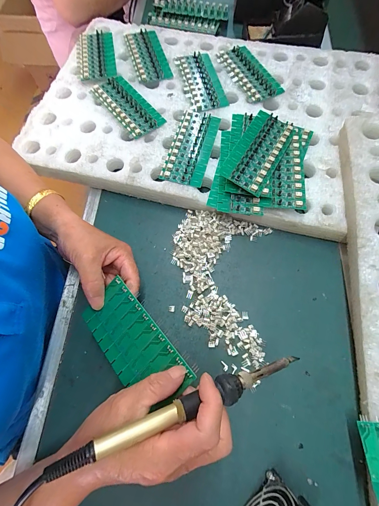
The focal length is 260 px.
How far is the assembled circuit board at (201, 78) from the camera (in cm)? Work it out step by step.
Edges: (188, 55), (211, 109)
Actual size ~ 10.3 cm
Size in pixels = sqrt((211 - 188)**2 + (109 - 55)**2) = 59 px
Distance from the camera = focal length * actual size / size in pixels = 260 * 10.3 / 59 = 45.4 cm
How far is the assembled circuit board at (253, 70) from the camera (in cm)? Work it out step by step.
Edges: (229, 48), (268, 99)
Actual size ~ 11.3 cm
Size in pixels = sqrt((268 - 229)**2 + (99 - 48)**2) = 64 px
Distance from the camera = focal length * actual size / size in pixels = 260 * 11.3 / 64 = 45.9 cm
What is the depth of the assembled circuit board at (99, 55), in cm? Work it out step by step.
Edges: (96, 29), (96, 81)
Actual size ~ 9.5 cm
Size in pixels = 81 - 29 = 52 px
Distance from the camera = focal length * actual size / size in pixels = 260 * 9.5 / 52 = 47.5 cm
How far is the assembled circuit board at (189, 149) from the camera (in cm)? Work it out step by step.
Edges: (202, 113), (180, 184)
Actual size ~ 11.5 cm
Size in pixels = sqrt((202 - 180)**2 + (184 - 113)**2) = 74 px
Distance from the camera = focal length * actual size / size in pixels = 260 * 11.5 / 74 = 40.4 cm
